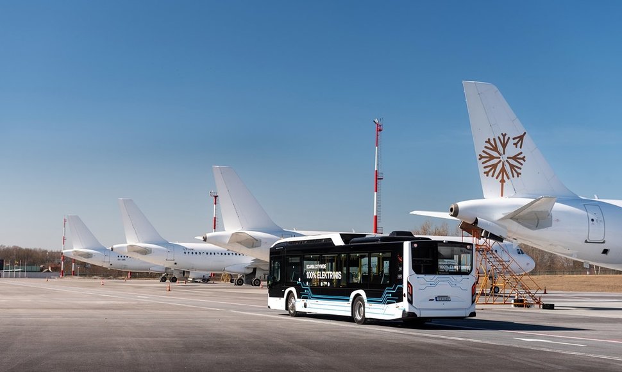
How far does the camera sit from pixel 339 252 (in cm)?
2400

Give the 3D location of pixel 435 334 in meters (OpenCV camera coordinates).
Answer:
(3.52, 4.19, 19.27)

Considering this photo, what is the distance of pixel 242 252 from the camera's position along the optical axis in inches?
2199

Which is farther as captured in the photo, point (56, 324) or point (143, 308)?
point (143, 308)

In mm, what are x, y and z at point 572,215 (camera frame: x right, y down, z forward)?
(11869, 1322, 30906)

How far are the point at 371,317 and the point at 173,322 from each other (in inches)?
259

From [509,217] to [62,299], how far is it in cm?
2505

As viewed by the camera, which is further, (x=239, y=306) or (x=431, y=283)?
(x=239, y=306)

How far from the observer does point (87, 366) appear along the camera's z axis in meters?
11.7

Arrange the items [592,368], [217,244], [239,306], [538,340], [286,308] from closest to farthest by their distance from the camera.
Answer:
[592,368] < [538,340] < [286,308] < [239,306] < [217,244]

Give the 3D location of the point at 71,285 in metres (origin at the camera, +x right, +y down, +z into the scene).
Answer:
(-25.76, 10.66, 73.38)

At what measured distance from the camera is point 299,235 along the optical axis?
59.1 metres

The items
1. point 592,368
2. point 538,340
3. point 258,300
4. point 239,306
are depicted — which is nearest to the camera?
point 592,368

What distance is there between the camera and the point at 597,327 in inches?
894

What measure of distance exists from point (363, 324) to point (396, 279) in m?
2.38

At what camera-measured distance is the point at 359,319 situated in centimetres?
2277

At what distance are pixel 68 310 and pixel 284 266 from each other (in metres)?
9.70

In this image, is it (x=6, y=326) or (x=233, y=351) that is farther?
(x=6, y=326)

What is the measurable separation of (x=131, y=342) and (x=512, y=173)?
20578 millimetres

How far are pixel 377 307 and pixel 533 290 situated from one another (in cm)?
5343

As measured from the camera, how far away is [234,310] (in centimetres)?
3031

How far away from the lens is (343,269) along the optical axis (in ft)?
77.6

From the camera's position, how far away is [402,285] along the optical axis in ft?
68.7
